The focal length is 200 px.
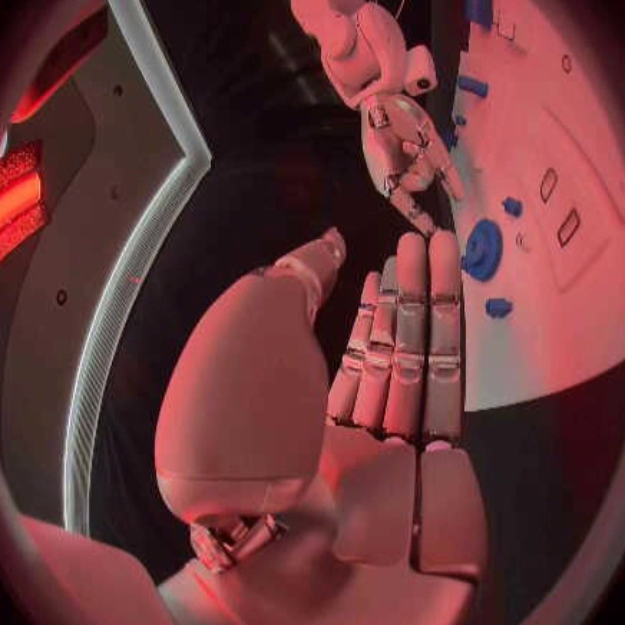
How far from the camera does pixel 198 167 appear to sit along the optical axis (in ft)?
4.43

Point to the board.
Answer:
(568, 324)

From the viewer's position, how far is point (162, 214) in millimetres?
1171

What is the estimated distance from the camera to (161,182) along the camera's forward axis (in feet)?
3.78

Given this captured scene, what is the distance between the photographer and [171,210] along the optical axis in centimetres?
121.8

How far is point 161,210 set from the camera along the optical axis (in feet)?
3.81
